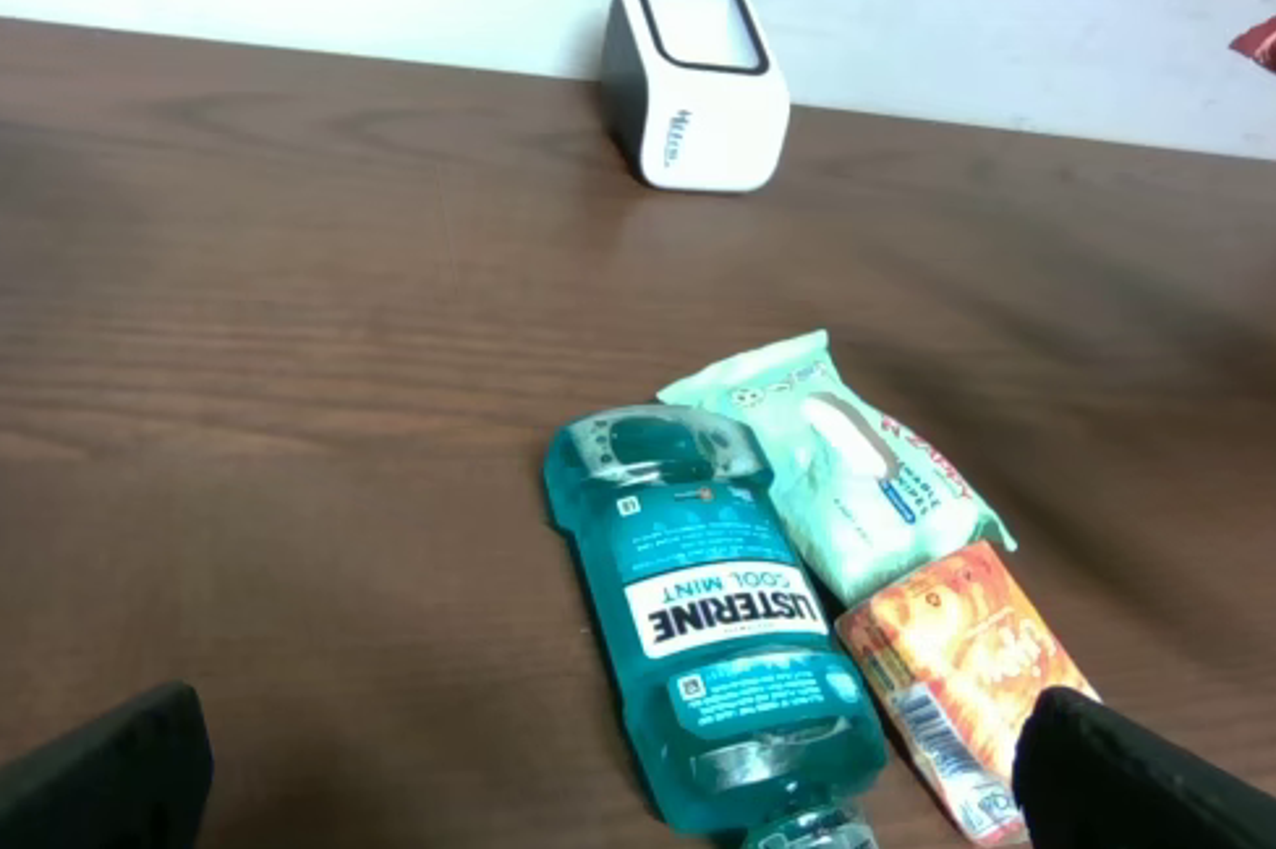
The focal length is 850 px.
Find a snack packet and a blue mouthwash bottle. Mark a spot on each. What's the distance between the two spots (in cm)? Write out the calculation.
Snack packet: at (958, 654), depth ≈ 23.7 cm
Blue mouthwash bottle: at (749, 711), depth ≈ 21.1 cm
Offset across the image ≈ 6.4 cm
Depth offset = 23.7 - 21.1 = 2.6 cm
Distance = √(offset across the image² + depth offset²) = √(6.4² + 2.6²) = 6.9 cm
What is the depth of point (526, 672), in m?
0.250
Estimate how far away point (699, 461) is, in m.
0.273
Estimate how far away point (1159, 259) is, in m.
0.574
